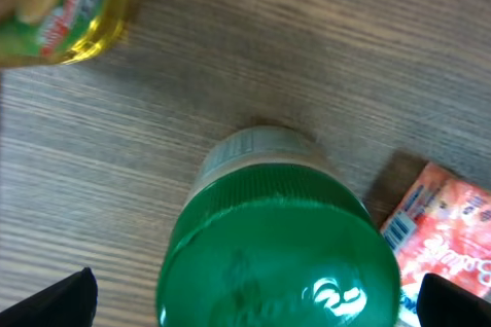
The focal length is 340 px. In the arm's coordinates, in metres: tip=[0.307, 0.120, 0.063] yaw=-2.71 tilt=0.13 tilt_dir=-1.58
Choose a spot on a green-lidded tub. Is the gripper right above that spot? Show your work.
Green-lidded tub: pixel (279, 277)
Where the gripper would land: (256, 289)
Error right in the picture ~ 0.004 m
Error up in the picture ~ 0.014 m
Picture right, in the arm's axes = (cos(yaw), sin(yaw)) = (cos(-2.71), sin(-2.71)) = (-0.908, -0.418)
Picture up, in the arm's axes = (-sin(yaw), cos(yaw)) = (0.418, -0.908)
Move = error right * picture right + error up * picture up = 0.004 * (-0.908, -0.418) + 0.014 * (0.418, -0.908) = (0.002, -0.014) m
Target = tip + move = (0.307, 0.120) + (0.002, -0.014) = (0.309, 0.106) m
Length of the move = sqrt(0.002**2 + (-0.014)**2) = 0.014 m
Lined up (within 0.02 m)? 0.014 < 0.02, so yes
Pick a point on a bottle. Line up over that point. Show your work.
Bottle: pixel (5, 24)
Where the gripper would land: (256, 289)
Error right in the picture ~ -0.061 m
Error up in the picture ~ 0.071 m
Picture right, in the arm's axes = (cos(yaw), sin(yaw)) = (cos(-2.71), sin(-2.71)) = (-0.908, -0.418)
Picture up, in the arm's axes = (-sin(yaw), cos(yaw)) = (0.418, -0.908)
Move = error right * picture right + error up * picture up = -0.061 * (-0.908, -0.418) + 0.071 * (0.418, -0.908) = (0.085, -0.039) m
Target = tip + move = (0.307, 0.120) + (0.085, -0.039) = (0.392, 0.081) m
Length of the move = sqrt(0.085**2 + (-0.039)**2) = 0.094 m
Lined up to begin with (within 0.02 m)? 0.094 >= 0.02, so no
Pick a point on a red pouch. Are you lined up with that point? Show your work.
Red pouch: pixel (458, 234)
Where the gripper would land: (256, 289)
Error right in the picture ~ 0.093 m
Error up in the picture ~ -0.012 m, after correcting for the viewing angle (in raw pixels, the point is above the landing spot)
Picture right, in the arm's axes = (cos(yaw), sin(yaw)) = (cos(-2.71), sin(-2.71)) = (-0.908, -0.418)
Picture up, in the arm's axes = (-sin(yaw), cos(yaw)) = (0.418, -0.908)
Move = error right * picture right + error up * picture up = 0.093 * (-0.908, -0.418) + (-0.012) * (0.418, -0.908) = (-0.089, -0.028) m
Target = tip + move = (0.307, 0.120) + (-0.089, -0.028) = (0.218, 0.092) m
Length of the move = sqrt((-0.089)**2 + (-0.028)**2) = 0.093 m
Lined up (within 0.02 m)? 0.093 >= 0.02, so no
